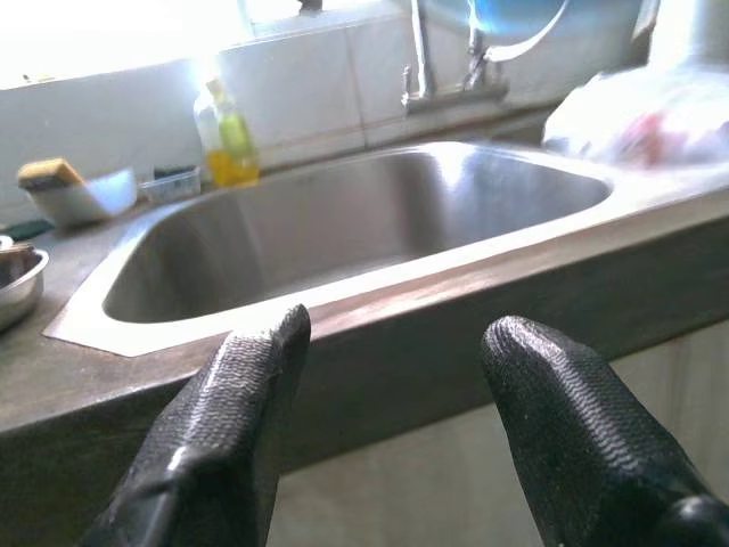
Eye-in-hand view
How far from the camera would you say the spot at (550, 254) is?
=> approximately 26.7 centimetres
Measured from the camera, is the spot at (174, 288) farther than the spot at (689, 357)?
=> yes
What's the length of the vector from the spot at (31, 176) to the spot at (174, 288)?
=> approximately 23.2 centimetres
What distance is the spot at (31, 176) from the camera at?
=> approximately 57.0 centimetres
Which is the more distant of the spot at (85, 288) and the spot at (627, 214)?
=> the spot at (85, 288)
